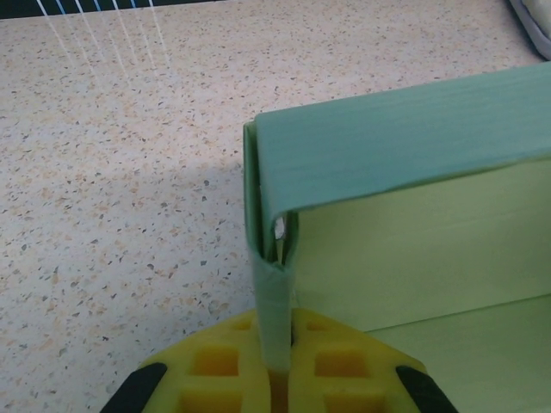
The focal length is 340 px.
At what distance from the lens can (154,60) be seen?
28.4 centimetres

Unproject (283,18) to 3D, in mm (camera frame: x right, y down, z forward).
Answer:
(8, -185, 328)

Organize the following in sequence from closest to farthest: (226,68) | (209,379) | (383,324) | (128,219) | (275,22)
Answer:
(209,379)
(383,324)
(128,219)
(226,68)
(275,22)

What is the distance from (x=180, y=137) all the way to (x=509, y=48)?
11.01 inches

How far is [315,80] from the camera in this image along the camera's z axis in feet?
0.843

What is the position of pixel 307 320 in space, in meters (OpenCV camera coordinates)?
(0.008, 0.028, 0.082)

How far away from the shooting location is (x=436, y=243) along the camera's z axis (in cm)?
9.7

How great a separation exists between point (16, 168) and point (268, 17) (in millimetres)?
255

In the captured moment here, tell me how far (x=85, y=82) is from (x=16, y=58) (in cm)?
8.7

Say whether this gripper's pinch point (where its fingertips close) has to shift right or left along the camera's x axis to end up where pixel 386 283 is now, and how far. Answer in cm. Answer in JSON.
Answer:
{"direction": "right", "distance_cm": 3.4}

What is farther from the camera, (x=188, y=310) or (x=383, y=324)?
(x=188, y=310)

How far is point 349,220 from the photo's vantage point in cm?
8.6

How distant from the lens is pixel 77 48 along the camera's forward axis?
303 millimetres

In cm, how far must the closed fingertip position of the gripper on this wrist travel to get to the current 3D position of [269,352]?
3.3

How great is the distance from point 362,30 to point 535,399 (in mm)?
299

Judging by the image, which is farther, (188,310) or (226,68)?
(226,68)

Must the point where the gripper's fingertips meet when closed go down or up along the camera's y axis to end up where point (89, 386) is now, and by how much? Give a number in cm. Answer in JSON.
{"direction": "down", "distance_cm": 3.7}

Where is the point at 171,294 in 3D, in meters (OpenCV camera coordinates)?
(-0.047, 0.040, 0.153)

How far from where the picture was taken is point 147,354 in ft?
0.448

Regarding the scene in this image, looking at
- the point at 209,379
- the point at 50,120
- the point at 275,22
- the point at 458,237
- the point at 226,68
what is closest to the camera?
the point at 209,379

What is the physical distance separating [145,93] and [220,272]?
168mm

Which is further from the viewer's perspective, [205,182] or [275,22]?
[275,22]

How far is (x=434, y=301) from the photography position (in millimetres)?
120

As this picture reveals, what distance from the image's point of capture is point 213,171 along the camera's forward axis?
200 mm

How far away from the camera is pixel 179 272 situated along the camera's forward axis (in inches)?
6.28

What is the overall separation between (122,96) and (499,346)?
273mm

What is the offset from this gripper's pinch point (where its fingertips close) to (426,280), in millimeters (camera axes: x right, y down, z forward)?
(48, -10, 16)
